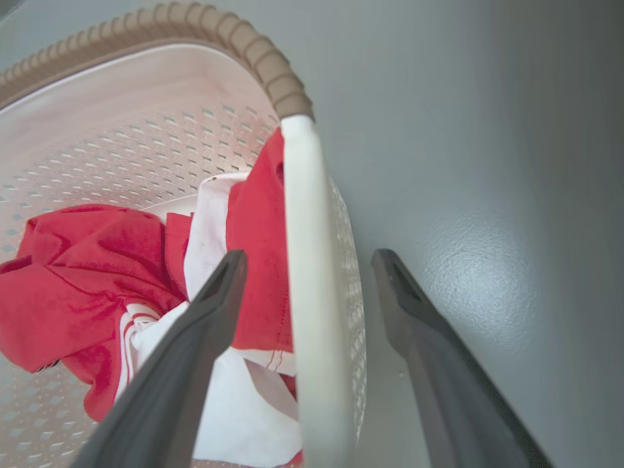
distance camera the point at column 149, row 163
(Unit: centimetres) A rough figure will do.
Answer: 21
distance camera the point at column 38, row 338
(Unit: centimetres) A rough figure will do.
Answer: 18
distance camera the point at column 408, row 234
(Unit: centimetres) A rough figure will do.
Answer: 21
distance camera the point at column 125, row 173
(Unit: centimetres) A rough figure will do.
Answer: 22
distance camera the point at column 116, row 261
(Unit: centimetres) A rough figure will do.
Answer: 20
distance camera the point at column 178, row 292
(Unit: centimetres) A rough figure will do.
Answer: 22
